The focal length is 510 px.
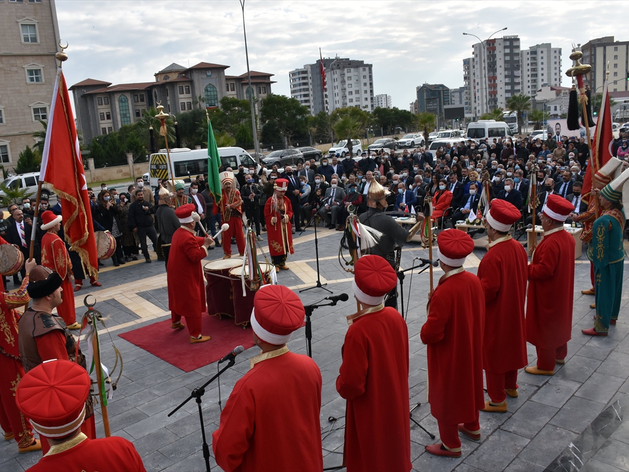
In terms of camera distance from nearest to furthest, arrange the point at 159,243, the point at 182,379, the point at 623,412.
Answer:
the point at 623,412 < the point at 182,379 < the point at 159,243

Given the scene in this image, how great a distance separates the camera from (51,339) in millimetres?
4081

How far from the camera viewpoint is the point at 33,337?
4.08 meters

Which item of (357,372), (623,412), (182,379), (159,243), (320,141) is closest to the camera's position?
(357,372)

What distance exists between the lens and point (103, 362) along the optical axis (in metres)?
7.45

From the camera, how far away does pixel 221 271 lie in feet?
27.3

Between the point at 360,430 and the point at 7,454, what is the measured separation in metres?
3.88

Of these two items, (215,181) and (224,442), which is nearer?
(224,442)

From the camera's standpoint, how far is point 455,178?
14.9m

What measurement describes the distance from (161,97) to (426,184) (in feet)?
234

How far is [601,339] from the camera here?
7116 millimetres

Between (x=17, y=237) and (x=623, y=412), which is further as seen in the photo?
(x=17, y=237)

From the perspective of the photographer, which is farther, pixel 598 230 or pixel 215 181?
pixel 215 181

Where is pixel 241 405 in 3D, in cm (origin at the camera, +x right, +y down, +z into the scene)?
(-41, 94, 286)

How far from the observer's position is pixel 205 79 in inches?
2988

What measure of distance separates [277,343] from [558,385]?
14.2 ft

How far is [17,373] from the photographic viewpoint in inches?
206

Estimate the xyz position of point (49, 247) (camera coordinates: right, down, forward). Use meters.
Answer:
(-4.22, 0.18, 8.10)

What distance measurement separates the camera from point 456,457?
4668 millimetres

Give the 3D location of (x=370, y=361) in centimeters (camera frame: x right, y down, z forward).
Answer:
(39, 87, 359)

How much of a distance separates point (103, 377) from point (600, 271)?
252 inches

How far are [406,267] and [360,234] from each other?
4.93 metres

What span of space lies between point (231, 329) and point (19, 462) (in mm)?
3598
